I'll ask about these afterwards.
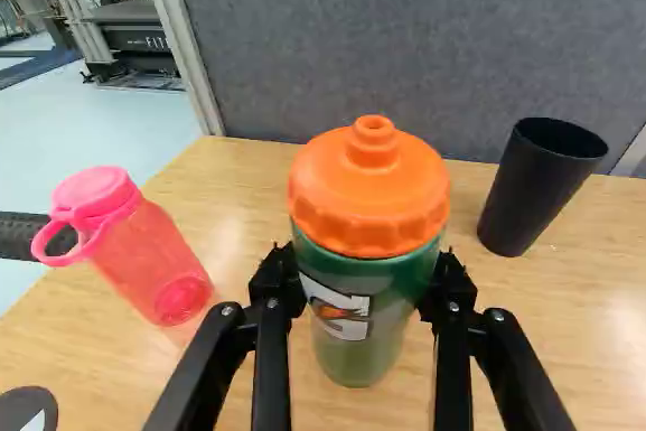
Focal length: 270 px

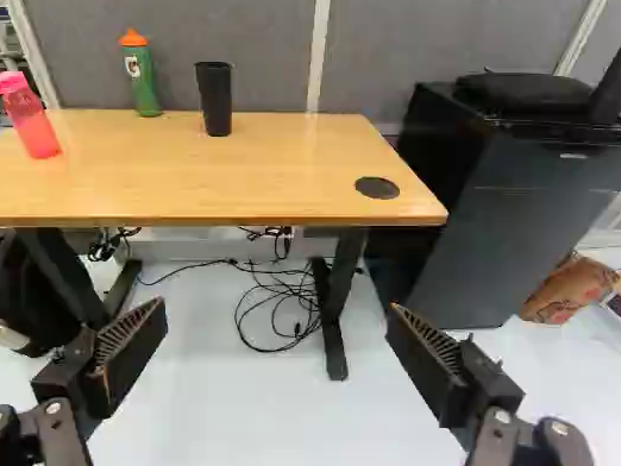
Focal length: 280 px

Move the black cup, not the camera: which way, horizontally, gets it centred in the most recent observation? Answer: Right
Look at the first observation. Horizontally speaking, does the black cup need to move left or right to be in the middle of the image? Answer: Left
